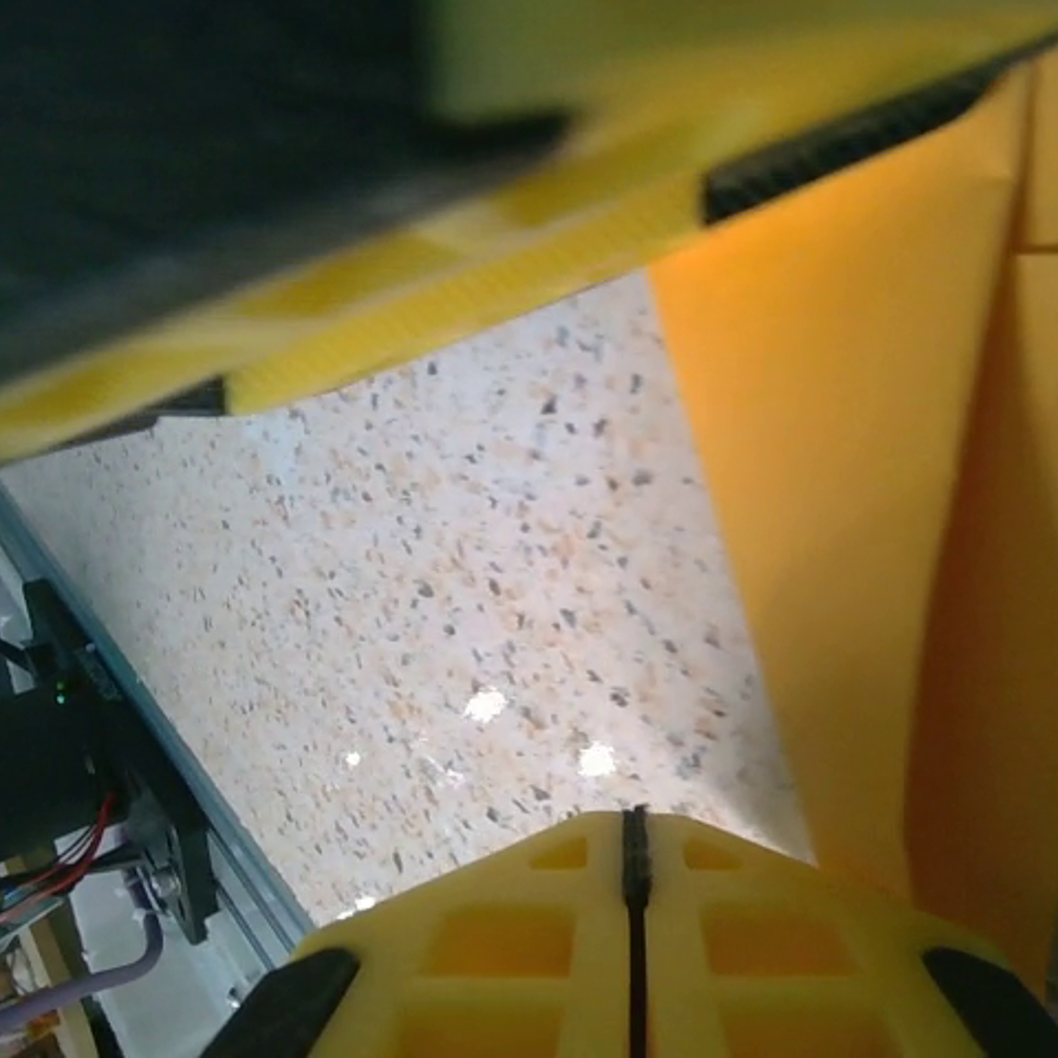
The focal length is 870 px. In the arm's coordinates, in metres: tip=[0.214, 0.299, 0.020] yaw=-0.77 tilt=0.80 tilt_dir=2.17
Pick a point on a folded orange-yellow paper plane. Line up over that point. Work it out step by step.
Folded orange-yellow paper plane: at (887, 552)
Where the gripper would land: (723, 801)
Offset right in the picture ≈ 0.019 m
Offset up in the picture ≈ 0.036 m
Picture right, in the arm's axes = (cos(yaw), sin(yaw)) = (cos(-0.77), sin(-0.77)) = (0.718, -0.696)
Picture up, in the arm's axes = (-sin(yaw), cos(yaw)) = (0.696, 0.718)
Move = offset right × picture right + offset up × picture up = 0.019 × (0.718, -0.696) + 0.036 × (0.696, 0.718) = (0.039, 0.013) m
New position = tip + move = (0.214, 0.299) + (0.039, 0.013) = (0.253, 0.312) m
Distance to move = √(0.039² + 0.013²) = 0.041 m
Lined up already (within 0.02 m)? 0.041 ≥ 0.02, so no
